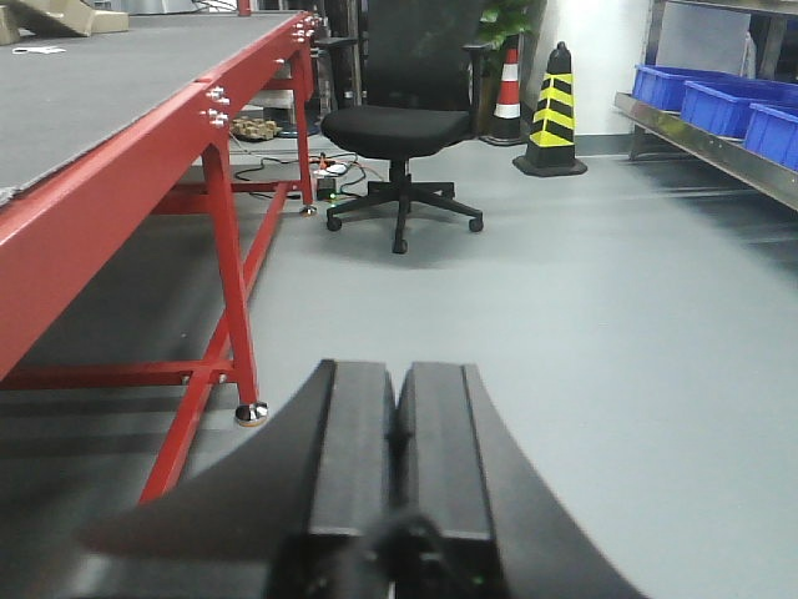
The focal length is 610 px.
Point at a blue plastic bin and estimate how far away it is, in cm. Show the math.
Pixel: (771, 136)
Edge pixels: (770, 159), (775, 107)
Size in pixels = √((775 - 770)² + (159 - 107)²) = 52 px
True size ≈ 16.9 cm
Depth = focal length × true size / size in pixels = 610 × 16.9 / 52 = 198.2 cm
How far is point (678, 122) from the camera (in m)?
2.570
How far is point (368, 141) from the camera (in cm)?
211.5
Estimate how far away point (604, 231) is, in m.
2.435
